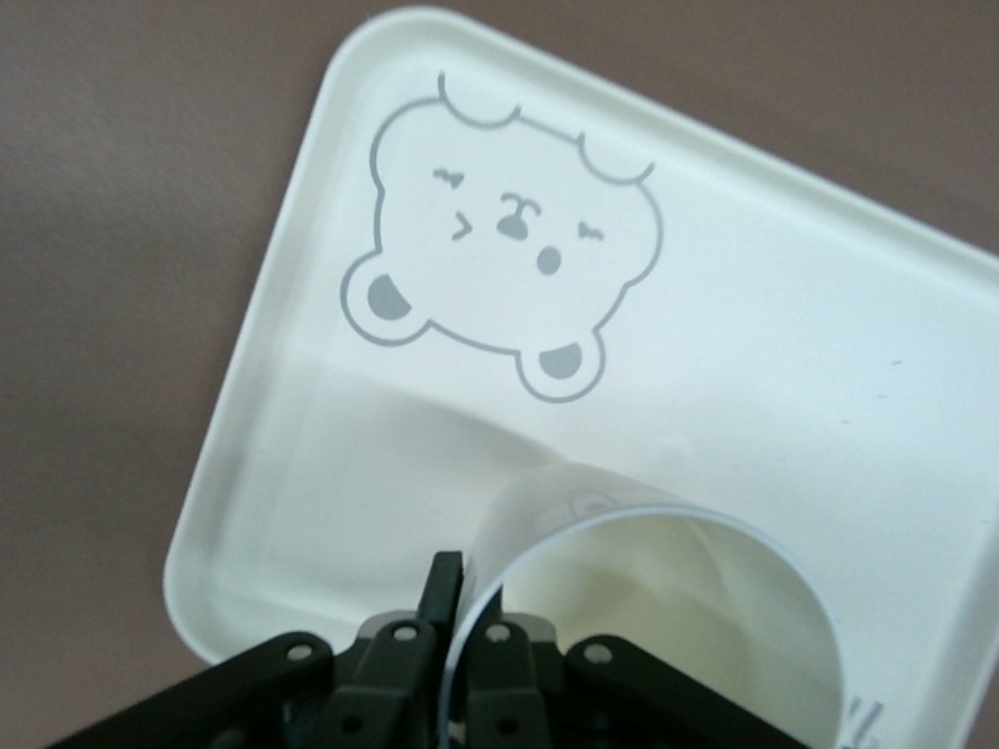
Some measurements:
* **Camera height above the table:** 20.6 centimetres
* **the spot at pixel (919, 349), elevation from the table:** 0.0 centimetres
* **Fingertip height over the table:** 4.9 centimetres
